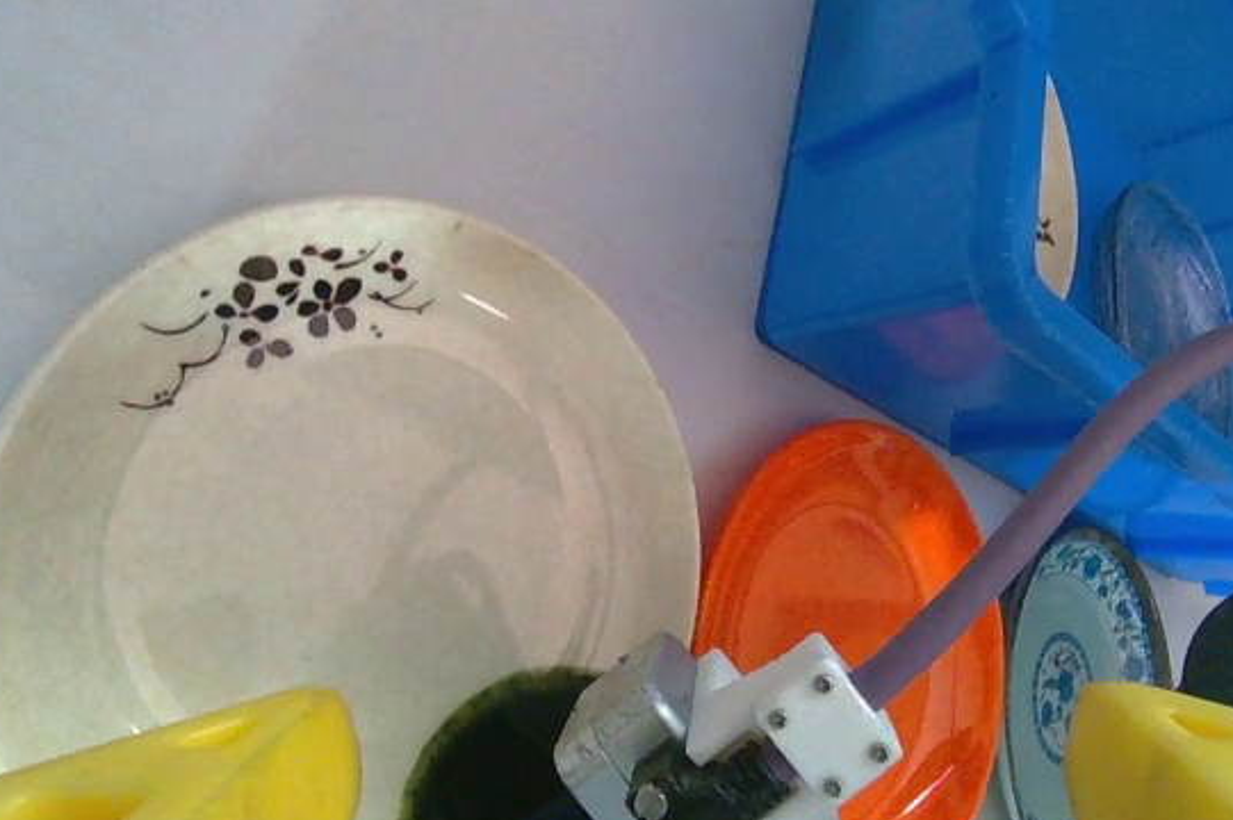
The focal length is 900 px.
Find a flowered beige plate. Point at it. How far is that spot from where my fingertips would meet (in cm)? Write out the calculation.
Where the fingertips would meet: pixel (711, 730), depth ≈ 9.4 cm
Flowered beige plate: pixel (311, 493), depth ≈ 18.3 cm
Forward = object depth - fingertip depth = 18.3 - 9.4 = 8.9 cm
Right of the fingertips ≈ -8.0 cm
Down from the fingertips ≈ -1.5 cm
Total distance = √(forward² + right² + down²) = √(8.9² + (-8.0)² + (-1.5)²) = 12.1 cm
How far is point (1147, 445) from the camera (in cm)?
26.4
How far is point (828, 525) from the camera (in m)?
0.281
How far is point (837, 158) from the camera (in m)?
0.276
